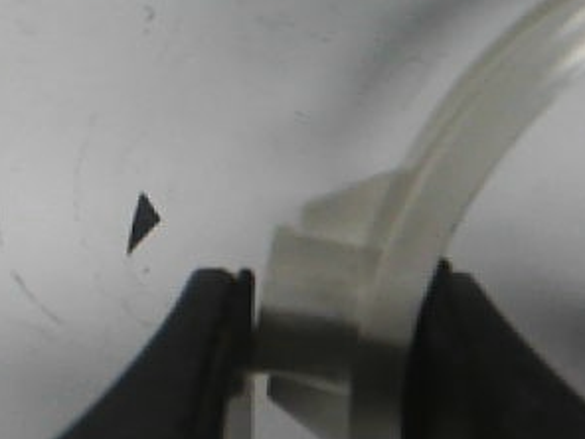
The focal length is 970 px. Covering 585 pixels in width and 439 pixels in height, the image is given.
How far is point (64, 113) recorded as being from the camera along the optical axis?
161 millimetres

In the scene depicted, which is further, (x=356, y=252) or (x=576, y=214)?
(x=576, y=214)

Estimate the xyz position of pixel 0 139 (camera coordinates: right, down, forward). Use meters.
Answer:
(-0.048, -0.013, 0.162)

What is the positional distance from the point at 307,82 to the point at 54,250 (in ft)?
0.167

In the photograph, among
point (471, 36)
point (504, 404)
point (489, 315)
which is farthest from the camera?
point (471, 36)

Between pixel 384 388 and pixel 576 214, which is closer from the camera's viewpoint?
pixel 384 388

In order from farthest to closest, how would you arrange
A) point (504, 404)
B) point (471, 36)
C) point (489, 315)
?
point (471, 36) > point (489, 315) > point (504, 404)

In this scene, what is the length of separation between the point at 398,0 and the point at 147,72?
43 mm

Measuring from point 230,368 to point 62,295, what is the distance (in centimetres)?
7.1

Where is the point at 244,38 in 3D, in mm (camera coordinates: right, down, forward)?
(-8, -30, 159)

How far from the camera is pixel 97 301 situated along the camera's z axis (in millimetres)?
167

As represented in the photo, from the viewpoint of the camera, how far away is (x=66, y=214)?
0.164m

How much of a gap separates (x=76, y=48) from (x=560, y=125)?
0.081 metres

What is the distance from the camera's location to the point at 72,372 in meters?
0.169

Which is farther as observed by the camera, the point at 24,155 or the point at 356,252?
the point at 24,155

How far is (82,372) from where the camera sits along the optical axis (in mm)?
169

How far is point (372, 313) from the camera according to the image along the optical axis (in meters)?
0.119

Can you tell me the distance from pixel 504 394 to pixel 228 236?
8.0 centimetres

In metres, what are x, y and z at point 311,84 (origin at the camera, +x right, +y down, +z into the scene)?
(0.003, -0.022, 0.160)

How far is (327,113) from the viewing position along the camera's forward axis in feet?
0.527

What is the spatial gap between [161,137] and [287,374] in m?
0.055

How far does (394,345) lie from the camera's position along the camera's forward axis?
0.119 m

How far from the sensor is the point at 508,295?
0.166 meters
